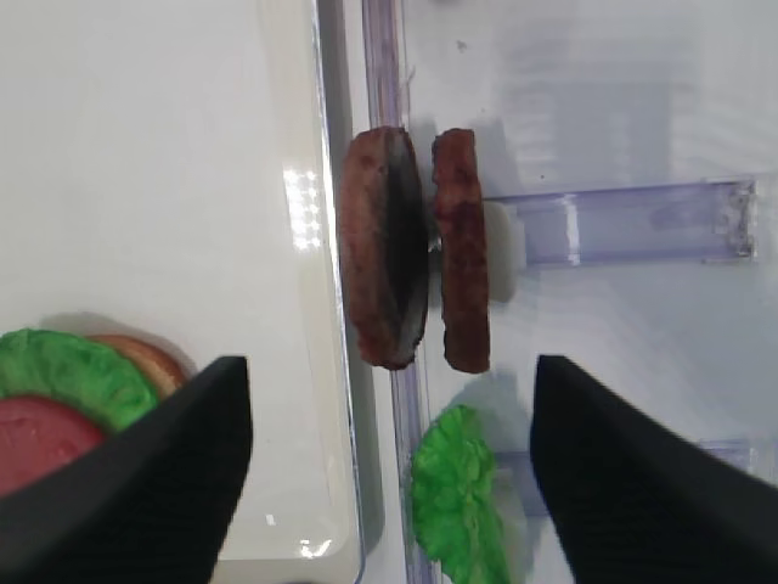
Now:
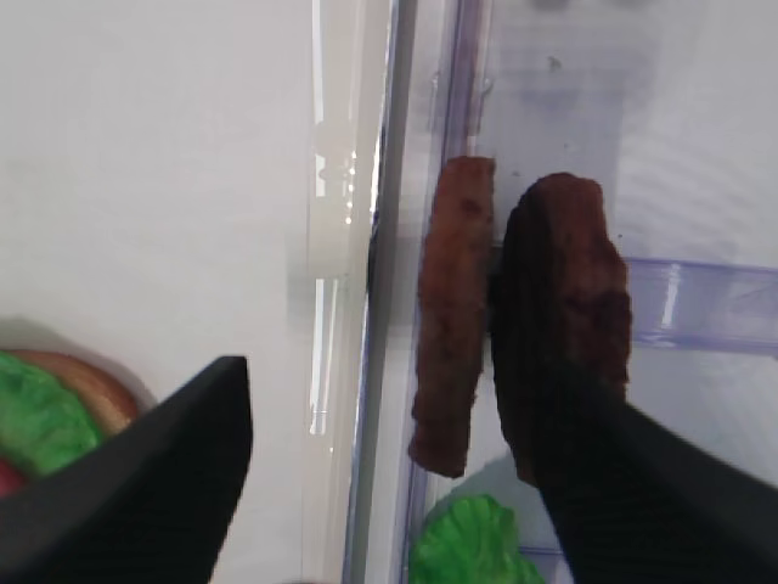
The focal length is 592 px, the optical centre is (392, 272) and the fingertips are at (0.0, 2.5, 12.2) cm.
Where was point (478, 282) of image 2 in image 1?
[372, 213]
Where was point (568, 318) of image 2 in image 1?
[439, 227]
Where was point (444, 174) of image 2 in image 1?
[352, 143]
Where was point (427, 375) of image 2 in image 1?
[348, 286]
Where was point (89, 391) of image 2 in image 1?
[140, 357]
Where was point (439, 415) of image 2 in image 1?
[363, 316]
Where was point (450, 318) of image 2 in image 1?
[355, 240]
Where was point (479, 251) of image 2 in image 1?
[372, 190]
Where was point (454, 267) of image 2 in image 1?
[354, 204]
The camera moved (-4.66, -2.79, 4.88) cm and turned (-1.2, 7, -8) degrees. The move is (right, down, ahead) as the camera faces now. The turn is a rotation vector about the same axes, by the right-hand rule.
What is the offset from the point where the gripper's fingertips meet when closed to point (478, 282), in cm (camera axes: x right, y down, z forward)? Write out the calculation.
Same point in image 1: (372, 213)
Lens distortion: small
With the camera's turn undone = (372, 213) rotated by (1.2, -7, 8) degrees = (308, 192)
Disparity in x = 308 - 478 = -170 px
Pixels from centre = 308 - 392 = -84 px
Depth = (focal length × move right - pixels from centre × move ahead) / disparity = (592 × (-4.66) - (-84) × 4.88) / (-170) = (-2758.72 - (-409.92)) / (-170) = -2348.8 / (-170) = 13.8 cm
Right of the camera = (x - centre x) × depth / focal length = (478 - 392) × 13.8 / 592 = 2.0 cm
Down from the camera = (y - centre y) × depth / focal length = (282 - 272) × 13.8 / 592 = 0.2 cm
From the fingertips = (right, down, depth) - fingertips = (2.0, 0.2, 13.8) - (0.0, 2.5, 12.2) = (2.0, -2.3, 1.6) cm
Would closing now pinch that exact spot? no
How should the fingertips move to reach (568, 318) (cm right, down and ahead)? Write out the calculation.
Same point in image 1: (439, 227)
Lens distortion: small
With the camera's turn undone = (439, 227) rotated by (1.2, -7, 8) degrees = (373, 217)
Disparity in x = 373 - 568 = -195 px
Pixels from centre = 373 - 392 = -19 px
Depth = (focal length × move right - pixels from centre × move ahead) / disparity = (592 × (-4.66) - (-19) × 4.88) / (-195) = (-2758.72 - (-92.72)) / (-195) = -2666 / (-195) = 13.7 cm
Right of the camera = (x - centre x) × depth / focal length = (568 - 392) × 13.7 / 592 = 4.1 cm
Down from the camera = (y - centre y) × depth / focal length = (318 - 272) × 13.7 / 592 = 1.1 cm
From the fingertips = (right, down, depth) - fingertips = (4.1, 1.1, 13.7) - (0.0, 2.5, 12.2) = (4.1, -1.4, 1.5) cm
Would closing now pinch that exact spot? no
